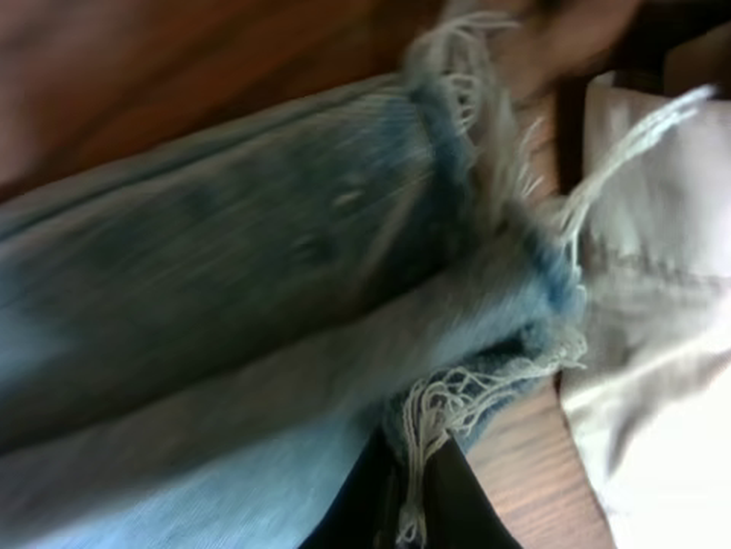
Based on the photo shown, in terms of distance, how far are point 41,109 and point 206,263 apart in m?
0.029

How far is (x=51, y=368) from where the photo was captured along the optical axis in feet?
0.277

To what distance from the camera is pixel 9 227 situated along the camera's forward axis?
0.073 meters

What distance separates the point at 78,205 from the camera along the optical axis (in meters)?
0.072

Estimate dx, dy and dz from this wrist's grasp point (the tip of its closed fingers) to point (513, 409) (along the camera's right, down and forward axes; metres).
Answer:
(0.028, -0.002, 0.022)

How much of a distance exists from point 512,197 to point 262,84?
41mm

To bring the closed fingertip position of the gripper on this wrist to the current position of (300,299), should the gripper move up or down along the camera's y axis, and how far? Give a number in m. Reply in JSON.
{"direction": "up", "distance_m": 0.030}

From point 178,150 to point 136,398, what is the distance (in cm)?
4.5

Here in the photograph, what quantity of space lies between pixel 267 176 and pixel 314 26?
0.069 feet

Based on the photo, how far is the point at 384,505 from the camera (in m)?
0.063

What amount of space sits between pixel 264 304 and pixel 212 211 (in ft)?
0.058

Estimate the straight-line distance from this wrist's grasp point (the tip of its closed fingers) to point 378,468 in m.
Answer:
0.023

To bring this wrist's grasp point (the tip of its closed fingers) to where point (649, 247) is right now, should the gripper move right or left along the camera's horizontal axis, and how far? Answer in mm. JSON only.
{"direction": "right", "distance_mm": 29}

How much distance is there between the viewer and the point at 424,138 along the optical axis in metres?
0.072

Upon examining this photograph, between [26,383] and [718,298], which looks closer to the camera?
[718,298]

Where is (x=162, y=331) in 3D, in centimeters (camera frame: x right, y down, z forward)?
(-3.3, 0.9, 8.3)

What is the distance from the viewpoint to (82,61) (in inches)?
2.57

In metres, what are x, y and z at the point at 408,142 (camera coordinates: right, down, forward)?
(0.006, -0.019, 0.072)

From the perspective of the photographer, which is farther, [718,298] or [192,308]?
[192,308]

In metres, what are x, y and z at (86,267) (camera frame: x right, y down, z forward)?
(-0.041, -0.001, 0.076)

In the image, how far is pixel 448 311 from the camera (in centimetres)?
8.3

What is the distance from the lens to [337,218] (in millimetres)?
77

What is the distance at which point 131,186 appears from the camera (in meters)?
0.071
